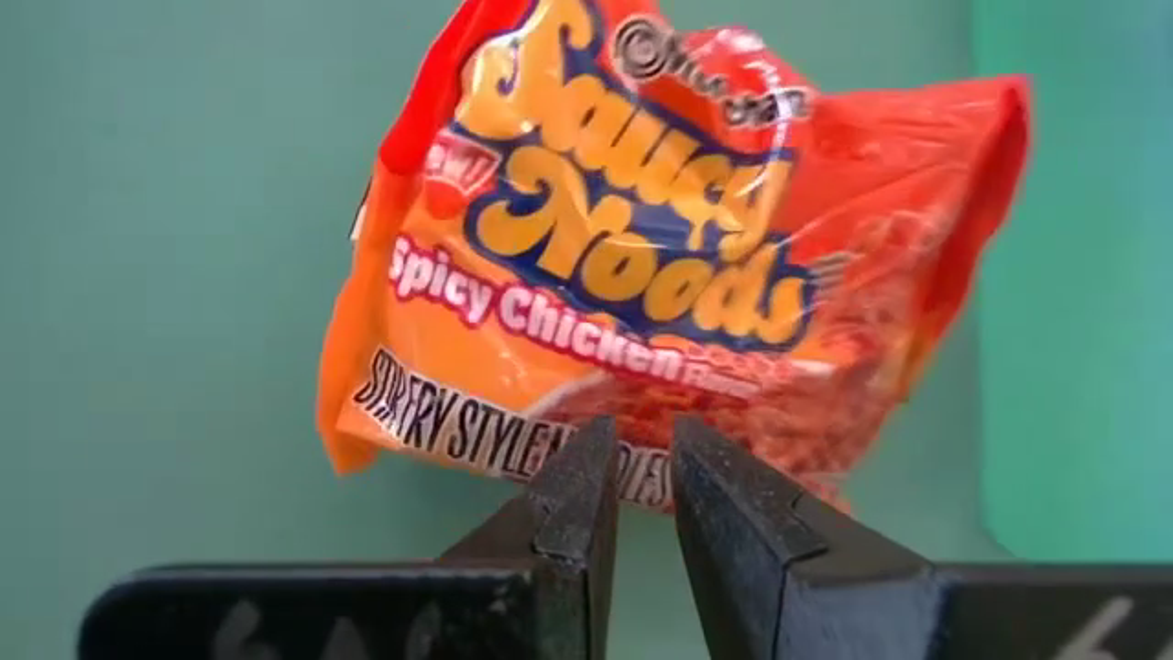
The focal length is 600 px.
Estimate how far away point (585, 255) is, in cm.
10.6
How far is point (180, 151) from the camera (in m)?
0.141
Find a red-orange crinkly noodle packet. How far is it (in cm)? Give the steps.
Pixel: (669, 235)
Endpoints: (362, 207), (945, 330)
Span in pixels = √((945 - 362)² + (330 - 207)²) = 596 px
Physical span ≈ 11.7 cm
Depth = focal length · physical span / span in pixels = 600 · 11.7 / 596 = 11.8 cm
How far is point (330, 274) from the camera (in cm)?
14.7
